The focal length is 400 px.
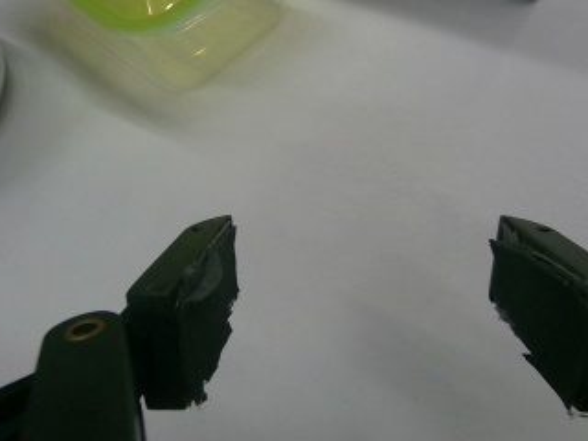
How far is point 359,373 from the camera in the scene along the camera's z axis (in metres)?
0.14

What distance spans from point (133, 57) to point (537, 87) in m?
0.22

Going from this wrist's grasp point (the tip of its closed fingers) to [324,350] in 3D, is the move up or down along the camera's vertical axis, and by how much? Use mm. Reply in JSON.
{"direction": "down", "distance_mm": 42}

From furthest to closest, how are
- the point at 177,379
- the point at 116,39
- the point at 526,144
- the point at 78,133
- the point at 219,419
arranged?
the point at 116,39, the point at 78,133, the point at 526,144, the point at 219,419, the point at 177,379

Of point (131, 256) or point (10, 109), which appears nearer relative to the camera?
point (131, 256)

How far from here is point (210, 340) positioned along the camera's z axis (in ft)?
0.26

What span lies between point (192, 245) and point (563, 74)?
0.663ft

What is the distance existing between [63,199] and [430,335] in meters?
0.17

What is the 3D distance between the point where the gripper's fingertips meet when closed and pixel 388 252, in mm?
53

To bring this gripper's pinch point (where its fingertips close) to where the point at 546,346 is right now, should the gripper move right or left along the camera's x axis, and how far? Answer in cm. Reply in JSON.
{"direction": "right", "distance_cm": 3.1}

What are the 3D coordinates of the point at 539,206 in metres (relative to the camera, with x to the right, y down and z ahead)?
(0.104, -0.006, 0.159)

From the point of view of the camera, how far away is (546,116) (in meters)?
0.18

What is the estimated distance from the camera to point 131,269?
174 millimetres

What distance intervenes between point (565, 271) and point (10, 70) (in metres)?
0.29

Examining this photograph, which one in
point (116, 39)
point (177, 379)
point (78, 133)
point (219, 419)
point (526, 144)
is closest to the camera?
point (177, 379)

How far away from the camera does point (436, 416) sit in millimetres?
132

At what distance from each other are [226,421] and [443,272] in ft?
0.32

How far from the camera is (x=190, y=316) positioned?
0.07 m

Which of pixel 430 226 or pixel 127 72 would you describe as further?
pixel 127 72

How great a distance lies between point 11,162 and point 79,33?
9.2 centimetres

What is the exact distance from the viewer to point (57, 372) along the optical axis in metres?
0.06

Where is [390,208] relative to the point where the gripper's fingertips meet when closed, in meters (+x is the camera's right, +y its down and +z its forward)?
(0.023, -0.012, 0.058)

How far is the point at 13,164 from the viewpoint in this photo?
0.21m

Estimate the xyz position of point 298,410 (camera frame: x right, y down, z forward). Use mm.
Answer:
(2, 67, 140)

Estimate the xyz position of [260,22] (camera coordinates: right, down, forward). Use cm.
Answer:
(-1.9, -11.4, 23.2)

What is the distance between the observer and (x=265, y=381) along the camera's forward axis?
146 mm

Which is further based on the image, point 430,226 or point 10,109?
point 10,109
